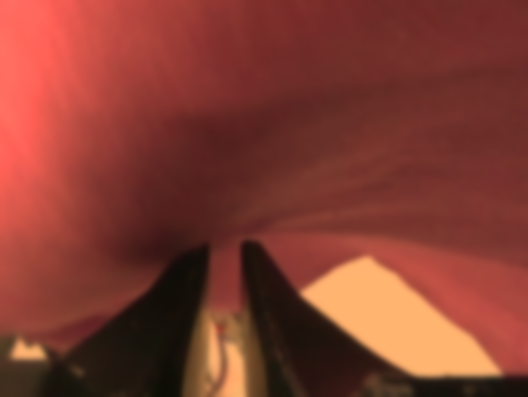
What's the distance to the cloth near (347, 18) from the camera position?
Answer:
About 8.5 centimeters
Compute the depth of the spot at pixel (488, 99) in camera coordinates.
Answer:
About 10.2 centimeters
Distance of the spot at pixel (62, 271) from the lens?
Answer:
About 12.1 centimeters
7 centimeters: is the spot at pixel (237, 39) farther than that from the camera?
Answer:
Yes
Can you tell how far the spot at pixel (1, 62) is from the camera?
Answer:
About 9.9 centimeters
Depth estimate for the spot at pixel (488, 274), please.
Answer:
About 16.9 centimeters
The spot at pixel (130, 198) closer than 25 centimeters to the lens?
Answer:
Yes
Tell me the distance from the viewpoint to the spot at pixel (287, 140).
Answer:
About 10.4 centimeters
